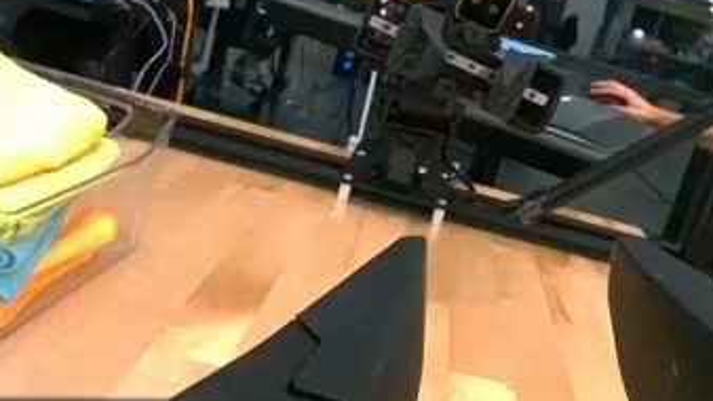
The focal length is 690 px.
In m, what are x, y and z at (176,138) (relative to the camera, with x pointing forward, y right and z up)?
(0.816, -0.201, 0.073)

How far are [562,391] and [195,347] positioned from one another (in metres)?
0.256

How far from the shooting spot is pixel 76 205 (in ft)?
1.656

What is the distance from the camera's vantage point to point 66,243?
1.589 feet

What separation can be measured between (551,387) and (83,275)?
339 mm

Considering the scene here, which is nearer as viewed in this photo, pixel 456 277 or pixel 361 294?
pixel 361 294

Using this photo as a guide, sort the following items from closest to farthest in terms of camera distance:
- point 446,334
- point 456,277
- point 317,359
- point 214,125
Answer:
point 317,359 < point 446,334 < point 456,277 < point 214,125

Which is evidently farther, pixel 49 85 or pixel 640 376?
pixel 49 85

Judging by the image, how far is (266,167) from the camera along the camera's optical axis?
0.806 m

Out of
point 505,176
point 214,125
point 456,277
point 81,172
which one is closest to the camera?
point 81,172

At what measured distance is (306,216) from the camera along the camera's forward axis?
2.286ft

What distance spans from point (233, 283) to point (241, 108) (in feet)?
6.613

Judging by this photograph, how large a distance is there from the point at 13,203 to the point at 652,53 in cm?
274.5

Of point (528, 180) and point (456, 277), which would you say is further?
point (528, 180)

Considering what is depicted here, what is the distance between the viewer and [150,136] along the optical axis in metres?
0.540

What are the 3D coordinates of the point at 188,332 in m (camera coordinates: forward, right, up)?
(0.468, -0.105, -0.084)

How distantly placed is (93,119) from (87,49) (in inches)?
55.83

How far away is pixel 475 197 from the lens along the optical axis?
2.646ft

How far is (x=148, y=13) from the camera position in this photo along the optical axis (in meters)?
1.919

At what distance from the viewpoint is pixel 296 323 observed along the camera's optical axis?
78 millimetres

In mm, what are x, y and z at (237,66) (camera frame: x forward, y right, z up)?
(2488, -412, 478)

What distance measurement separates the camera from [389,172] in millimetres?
780

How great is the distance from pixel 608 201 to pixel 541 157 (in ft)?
0.629
